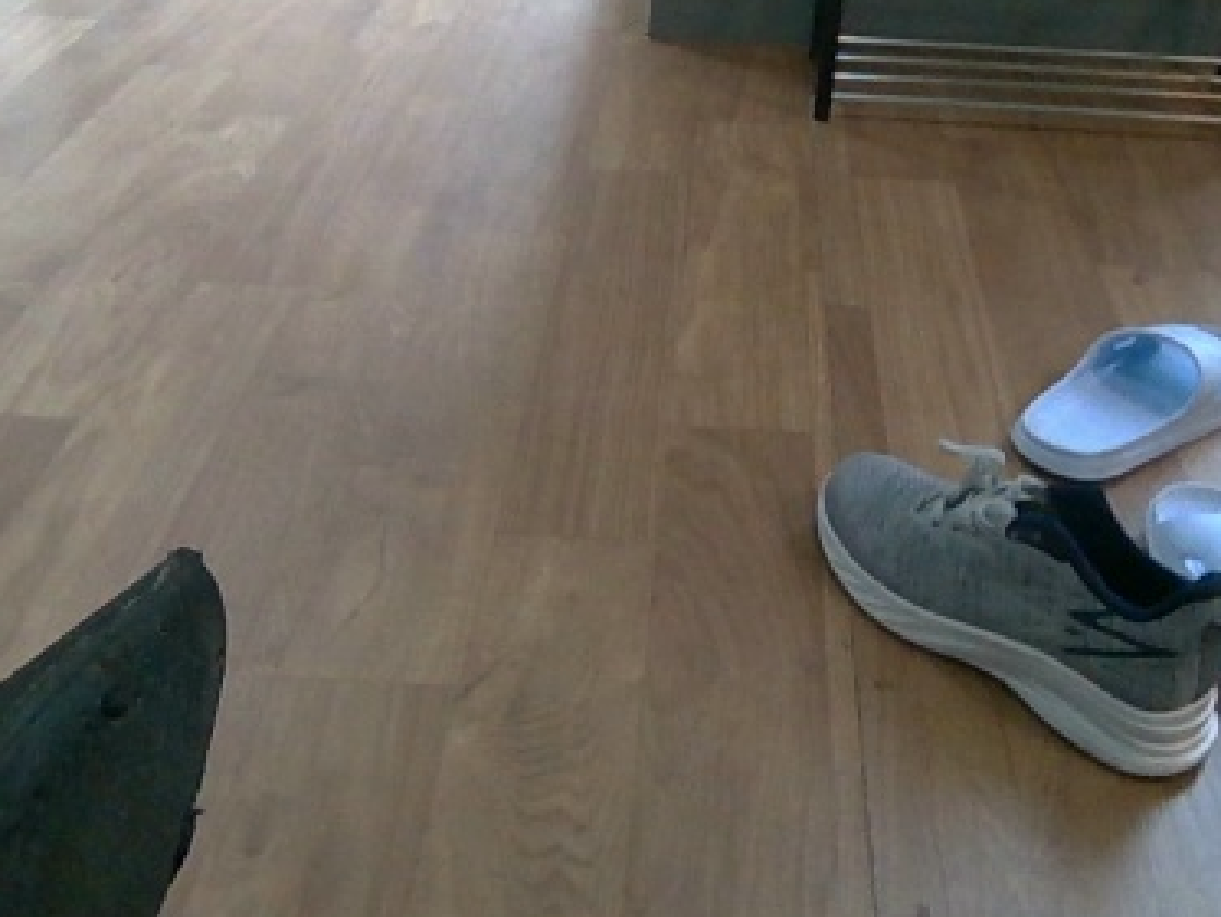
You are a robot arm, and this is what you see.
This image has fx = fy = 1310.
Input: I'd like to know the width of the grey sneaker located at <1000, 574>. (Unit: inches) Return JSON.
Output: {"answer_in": 4.6}
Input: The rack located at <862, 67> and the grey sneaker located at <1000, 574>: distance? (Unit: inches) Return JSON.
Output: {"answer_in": 35.7}
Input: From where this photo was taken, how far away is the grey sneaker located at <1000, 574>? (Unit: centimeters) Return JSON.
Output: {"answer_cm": 72.0}
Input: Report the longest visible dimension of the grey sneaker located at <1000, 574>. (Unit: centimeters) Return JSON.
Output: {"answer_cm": 24.8}
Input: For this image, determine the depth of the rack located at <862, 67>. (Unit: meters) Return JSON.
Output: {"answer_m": 1.513}
